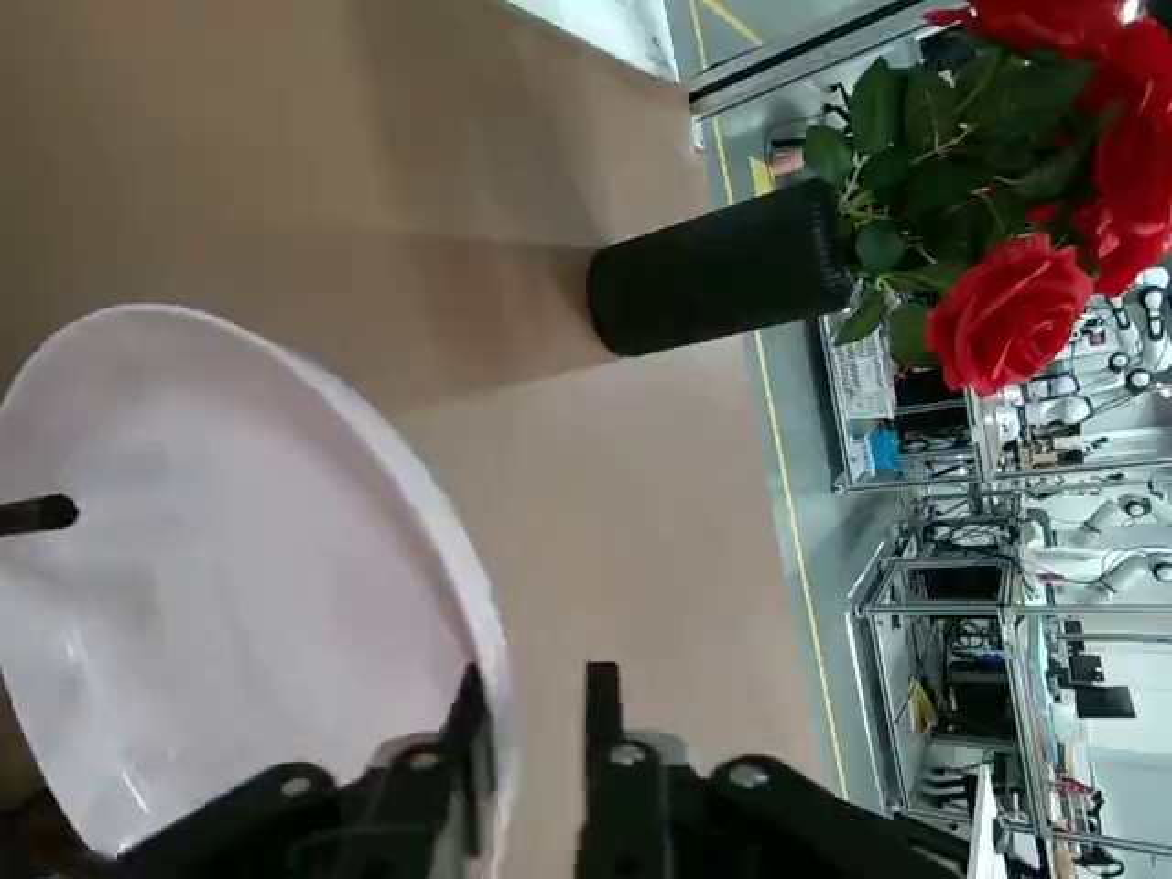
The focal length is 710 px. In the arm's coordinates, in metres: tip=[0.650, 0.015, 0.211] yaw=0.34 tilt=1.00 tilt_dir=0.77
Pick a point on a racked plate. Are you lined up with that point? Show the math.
Racked plate: at (237, 550)
Going straight down, the gripper lands at: (134, 662)
Offset right in the picture: about -0.039 m (measured parallel to the ground, though from here the point appears right of the landing spot)
Offset up in the picture: about 0.032 m
Picture right, in the arm's axes = (cos(yaw), sin(yaw)) = (cos(0.34), sin(0.34)) = (0.943, 0.333)
Picture up, in the arm's axes = (-sin(yaw), cos(yaw)) = (-0.333, 0.943)
Move = offset right * picture right + offset up * picture up = -0.039 * (0.943, 0.333) + 0.032 * (-0.333, 0.943) = (-0.047, 0.017) m
Target = tip + move = (0.650, 0.015) + (-0.047, 0.017) = (0.603, 0.032) m
Distance to move = sqrt((-0.047)^2 + 0.017^2) = 0.050 m
Lined up (within 0.02 m)? 0.050 >= 0.02, so no
